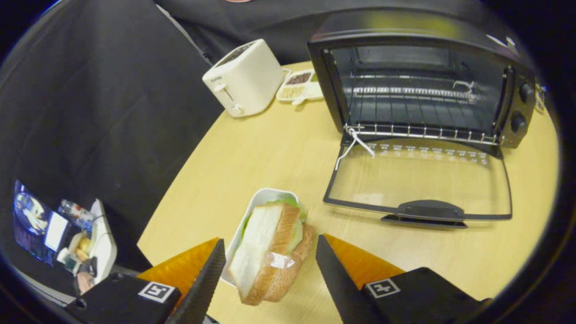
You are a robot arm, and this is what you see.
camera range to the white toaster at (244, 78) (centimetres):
37.5
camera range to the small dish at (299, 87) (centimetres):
45.1
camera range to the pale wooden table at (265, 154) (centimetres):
36.3
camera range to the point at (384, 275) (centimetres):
8.0
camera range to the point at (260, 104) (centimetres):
43.5
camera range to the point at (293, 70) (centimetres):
56.0
